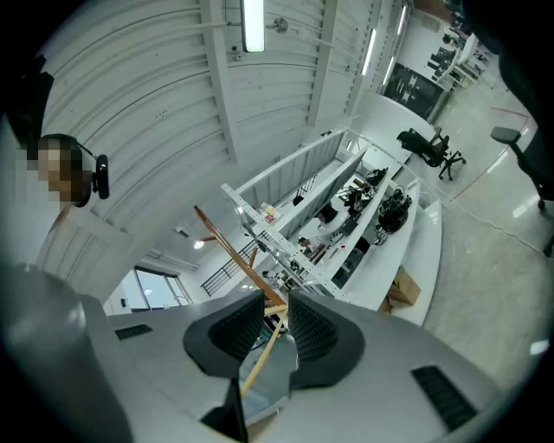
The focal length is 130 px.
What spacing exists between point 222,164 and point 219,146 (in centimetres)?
28.5

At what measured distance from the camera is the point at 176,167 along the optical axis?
4.185 ft

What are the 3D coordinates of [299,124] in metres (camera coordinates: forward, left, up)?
(2.335, -0.456, 2.071)

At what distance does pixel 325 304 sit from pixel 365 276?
1.253 metres

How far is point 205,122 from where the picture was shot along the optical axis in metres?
1.180

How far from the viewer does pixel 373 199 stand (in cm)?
99.9

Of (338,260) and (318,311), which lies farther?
(338,260)

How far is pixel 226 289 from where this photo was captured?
5378 mm

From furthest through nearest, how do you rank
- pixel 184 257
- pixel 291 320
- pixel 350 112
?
pixel 184 257 → pixel 350 112 → pixel 291 320

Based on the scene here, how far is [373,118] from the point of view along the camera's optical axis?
316.9 centimetres

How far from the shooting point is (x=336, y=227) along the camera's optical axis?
1.147 meters

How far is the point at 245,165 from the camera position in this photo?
2.140 m

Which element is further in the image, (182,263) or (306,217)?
(182,263)

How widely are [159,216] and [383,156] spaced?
640.7cm

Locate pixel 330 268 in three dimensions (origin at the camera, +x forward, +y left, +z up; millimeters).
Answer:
(706, -308, -266)

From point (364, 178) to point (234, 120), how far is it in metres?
2.095

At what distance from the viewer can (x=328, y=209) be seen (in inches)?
50.62

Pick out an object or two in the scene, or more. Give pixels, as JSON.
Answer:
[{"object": "rack", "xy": [228, 244]}]
